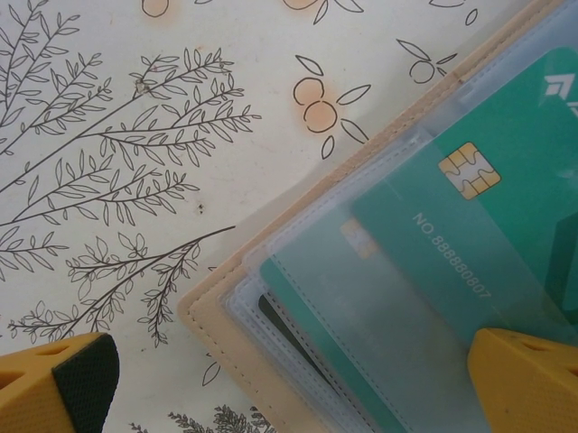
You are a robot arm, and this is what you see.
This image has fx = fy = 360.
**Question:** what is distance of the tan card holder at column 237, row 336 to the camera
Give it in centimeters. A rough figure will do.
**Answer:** 11 cm or so.

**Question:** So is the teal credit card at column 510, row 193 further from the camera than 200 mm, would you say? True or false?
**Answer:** false

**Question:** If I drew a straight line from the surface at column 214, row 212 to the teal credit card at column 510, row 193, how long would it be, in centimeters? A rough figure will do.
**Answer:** The distance is about 8 cm.

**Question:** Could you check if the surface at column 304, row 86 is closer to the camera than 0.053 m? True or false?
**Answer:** false

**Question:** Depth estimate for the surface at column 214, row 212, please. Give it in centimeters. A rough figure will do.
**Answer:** I'd estimate 11 cm.

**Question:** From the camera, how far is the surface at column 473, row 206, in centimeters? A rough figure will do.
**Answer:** Estimated at 9 cm.

